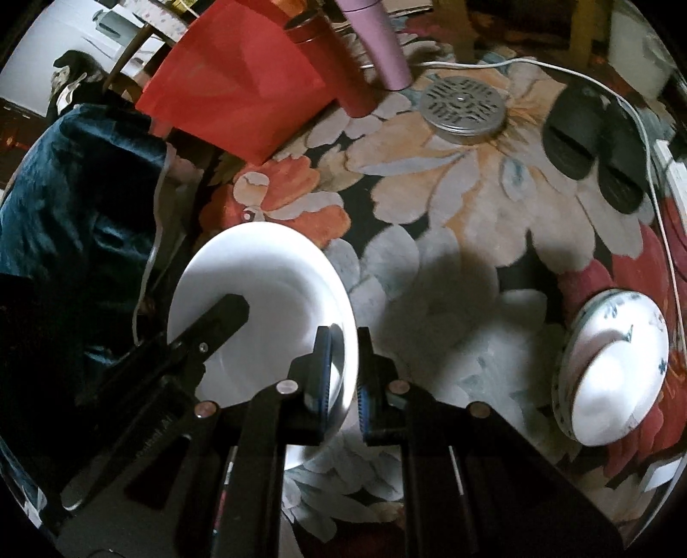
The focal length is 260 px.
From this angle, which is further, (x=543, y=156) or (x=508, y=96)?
(x=508, y=96)

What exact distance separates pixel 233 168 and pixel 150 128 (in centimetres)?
23.6

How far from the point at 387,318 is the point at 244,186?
0.405 metres

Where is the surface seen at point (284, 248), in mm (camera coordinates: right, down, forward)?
(-23, -10, 112)

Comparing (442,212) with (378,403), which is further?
(442,212)

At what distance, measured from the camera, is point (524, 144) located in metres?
0.291

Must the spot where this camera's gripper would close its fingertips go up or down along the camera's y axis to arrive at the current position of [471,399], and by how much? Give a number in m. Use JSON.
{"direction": "down", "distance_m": 0.125}

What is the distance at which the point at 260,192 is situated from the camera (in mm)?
495

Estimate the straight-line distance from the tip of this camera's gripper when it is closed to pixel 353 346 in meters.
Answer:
0.048

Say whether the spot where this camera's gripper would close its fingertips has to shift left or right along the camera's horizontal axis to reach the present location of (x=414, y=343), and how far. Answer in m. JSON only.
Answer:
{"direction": "right", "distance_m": 0.097}

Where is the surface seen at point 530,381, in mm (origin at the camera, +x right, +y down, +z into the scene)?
(241, 137, 246)

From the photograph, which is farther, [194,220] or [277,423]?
[194,220]

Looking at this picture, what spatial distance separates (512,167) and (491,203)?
7.3 cm

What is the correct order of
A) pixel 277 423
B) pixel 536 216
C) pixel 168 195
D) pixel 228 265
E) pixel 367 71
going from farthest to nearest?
pixel 168 195 → pixel 367 71 → pixel 536 216 → pixel 228 265 → pixel 277 423

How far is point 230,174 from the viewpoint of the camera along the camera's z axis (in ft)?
1.824

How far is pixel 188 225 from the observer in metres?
0.585

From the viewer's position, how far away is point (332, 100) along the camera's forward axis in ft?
1.431

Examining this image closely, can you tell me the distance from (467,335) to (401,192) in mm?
220

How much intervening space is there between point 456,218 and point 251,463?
1.157ft

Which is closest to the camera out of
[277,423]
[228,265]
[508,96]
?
[277,423]

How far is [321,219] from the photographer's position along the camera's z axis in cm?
42.0

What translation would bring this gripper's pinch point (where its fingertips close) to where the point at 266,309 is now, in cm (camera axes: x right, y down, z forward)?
(-4.0, -1.7, 0.9)

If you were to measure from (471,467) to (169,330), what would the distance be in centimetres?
14.9

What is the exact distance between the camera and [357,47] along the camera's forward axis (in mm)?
477

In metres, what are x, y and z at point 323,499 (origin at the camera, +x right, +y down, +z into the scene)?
(-0.026, 0.386, 0.324)

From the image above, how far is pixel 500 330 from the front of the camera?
0.278 metres

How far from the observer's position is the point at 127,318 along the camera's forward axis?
39.9 centimetres
